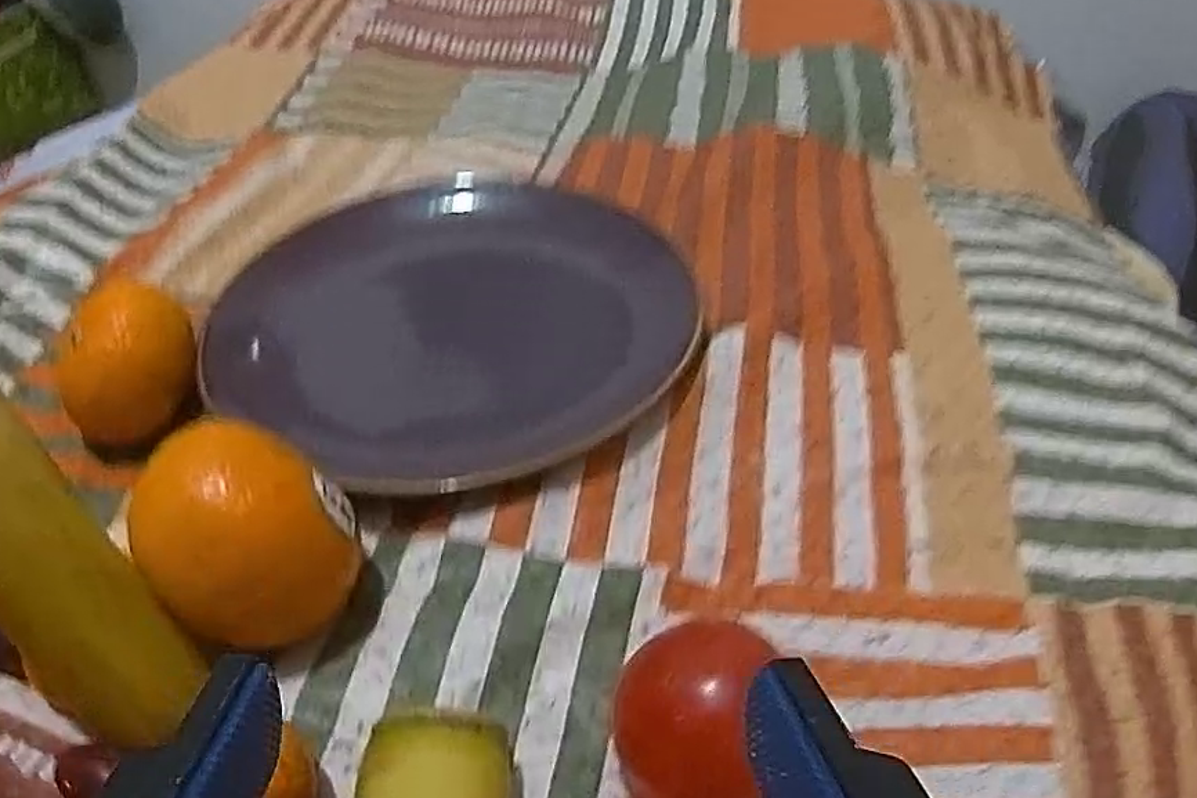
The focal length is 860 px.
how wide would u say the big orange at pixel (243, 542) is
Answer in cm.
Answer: Around 6.6 centimeters across.
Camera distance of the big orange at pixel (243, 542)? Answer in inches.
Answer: Looks like 8.2 inches.
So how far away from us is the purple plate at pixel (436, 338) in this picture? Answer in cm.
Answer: Its depth is about 33.3 centimeters.
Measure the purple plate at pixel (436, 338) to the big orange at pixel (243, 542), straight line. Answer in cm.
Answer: Best guess: 14.8 centimeters.
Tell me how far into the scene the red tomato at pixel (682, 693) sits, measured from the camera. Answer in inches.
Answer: Roughly 7.3 inches from the viewpoint.
